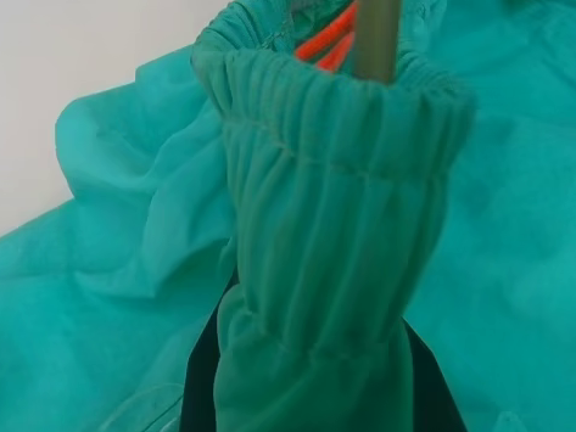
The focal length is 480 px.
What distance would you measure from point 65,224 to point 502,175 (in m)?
0.141

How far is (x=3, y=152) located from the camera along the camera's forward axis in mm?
250

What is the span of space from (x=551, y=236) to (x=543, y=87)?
0.067 meters

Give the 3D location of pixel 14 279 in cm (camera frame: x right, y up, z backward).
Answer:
(-8.8, -2.1, -14.9)

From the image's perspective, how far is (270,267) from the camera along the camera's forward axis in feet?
0.196

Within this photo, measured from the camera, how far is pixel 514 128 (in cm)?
16.6

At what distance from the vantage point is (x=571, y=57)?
181 mm

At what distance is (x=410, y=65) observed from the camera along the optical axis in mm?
67

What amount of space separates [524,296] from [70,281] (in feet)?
0.434

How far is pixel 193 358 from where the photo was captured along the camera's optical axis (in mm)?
64

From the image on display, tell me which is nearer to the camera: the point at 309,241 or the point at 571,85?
the point at 309,241

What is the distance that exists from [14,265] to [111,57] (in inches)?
5.87

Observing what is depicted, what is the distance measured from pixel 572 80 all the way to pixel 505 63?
0.023 m

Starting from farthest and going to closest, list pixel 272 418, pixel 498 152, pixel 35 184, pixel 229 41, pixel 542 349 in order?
1. pixel 35 184
2. pixel 498 152
3. pixel 542 349
4. pixel 229 41
5. pixel 272 418

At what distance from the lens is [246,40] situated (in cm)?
8.5

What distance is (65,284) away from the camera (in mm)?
146

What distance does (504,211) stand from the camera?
0.485 feet

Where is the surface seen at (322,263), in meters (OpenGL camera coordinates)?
(0.004, -0.006, -0.058)

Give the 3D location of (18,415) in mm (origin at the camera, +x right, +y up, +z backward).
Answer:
(-78, -58, -133)

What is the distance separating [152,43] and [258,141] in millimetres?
223

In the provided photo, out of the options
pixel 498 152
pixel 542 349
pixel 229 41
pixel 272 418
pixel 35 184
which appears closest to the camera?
pixel 272 418

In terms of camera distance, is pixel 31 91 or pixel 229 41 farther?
pixel 31 91
